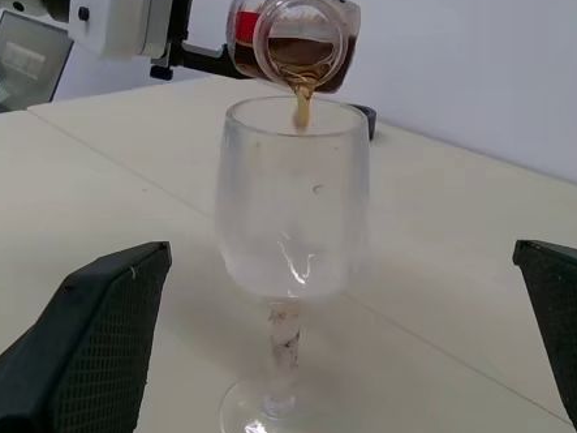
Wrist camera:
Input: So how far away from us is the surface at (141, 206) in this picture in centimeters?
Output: 46.2 centimeters
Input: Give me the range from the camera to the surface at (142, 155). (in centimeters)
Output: 56.0 centimeters
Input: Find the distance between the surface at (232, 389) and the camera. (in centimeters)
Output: 28.7 centimeters
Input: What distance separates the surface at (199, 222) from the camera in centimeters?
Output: 44.7 centimeters
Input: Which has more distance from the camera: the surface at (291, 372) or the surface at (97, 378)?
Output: the surface at (291, 372)
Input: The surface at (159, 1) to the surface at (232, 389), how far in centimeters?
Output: 20.2 centimeters
